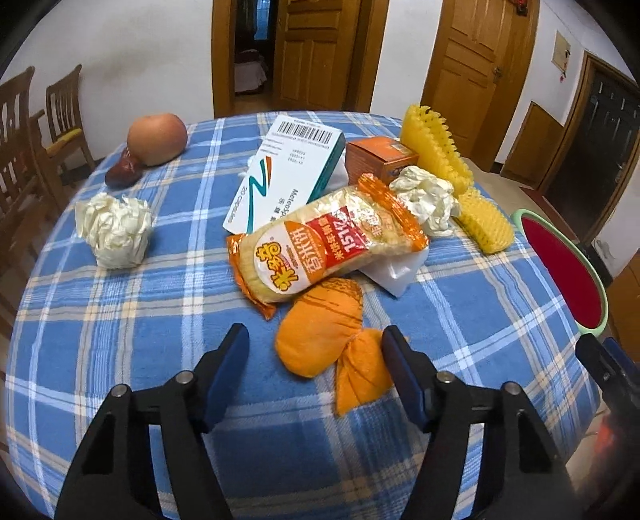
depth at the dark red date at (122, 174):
7.5 inches
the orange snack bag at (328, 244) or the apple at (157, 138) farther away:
the apple
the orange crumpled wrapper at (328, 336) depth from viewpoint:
4.2 inches
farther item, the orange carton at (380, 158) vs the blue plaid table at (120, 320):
the orange carton
